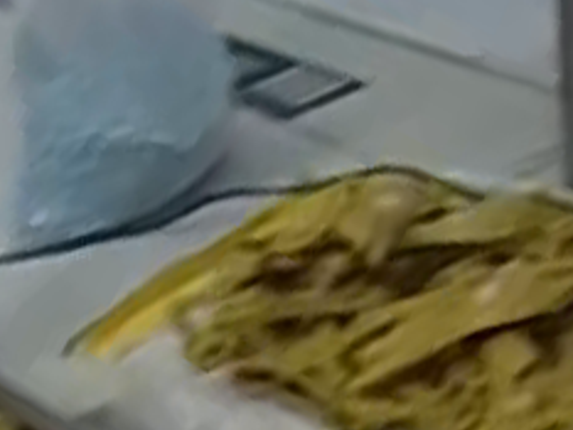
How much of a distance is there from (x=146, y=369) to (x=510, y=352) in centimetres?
14.5

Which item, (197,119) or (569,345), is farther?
(197,119)

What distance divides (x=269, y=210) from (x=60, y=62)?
115 millimetres

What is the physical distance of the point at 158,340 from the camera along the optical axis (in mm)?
674

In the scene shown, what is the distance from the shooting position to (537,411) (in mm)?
601

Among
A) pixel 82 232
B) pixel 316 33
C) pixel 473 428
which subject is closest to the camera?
pixel 473 428

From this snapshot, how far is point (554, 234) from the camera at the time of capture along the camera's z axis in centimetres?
65.9

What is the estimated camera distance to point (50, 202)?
780mm

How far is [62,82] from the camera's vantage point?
76.4cm

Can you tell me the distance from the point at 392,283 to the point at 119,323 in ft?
0.372

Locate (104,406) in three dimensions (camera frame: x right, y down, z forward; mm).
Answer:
(-72, 76, 673)

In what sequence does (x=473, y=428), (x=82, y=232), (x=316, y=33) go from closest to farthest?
(x=473, y=428) < (x=82, y=232) < (x=316, y=33)

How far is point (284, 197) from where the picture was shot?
765 millimetres

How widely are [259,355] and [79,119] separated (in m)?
0.175

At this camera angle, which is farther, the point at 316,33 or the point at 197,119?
the point at 316,33

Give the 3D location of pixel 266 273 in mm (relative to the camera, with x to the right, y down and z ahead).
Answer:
(-8, 23, 668)

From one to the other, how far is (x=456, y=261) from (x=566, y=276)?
62mm

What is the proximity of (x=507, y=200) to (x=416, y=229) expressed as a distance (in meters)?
0.039

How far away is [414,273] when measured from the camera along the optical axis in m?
0.681

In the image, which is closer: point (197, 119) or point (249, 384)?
point (249, 384)

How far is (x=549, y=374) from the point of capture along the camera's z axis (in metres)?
0.623

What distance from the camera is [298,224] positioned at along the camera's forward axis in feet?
2.396

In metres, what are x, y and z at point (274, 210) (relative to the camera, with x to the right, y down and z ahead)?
(-0.006, -0.002, 0.760)
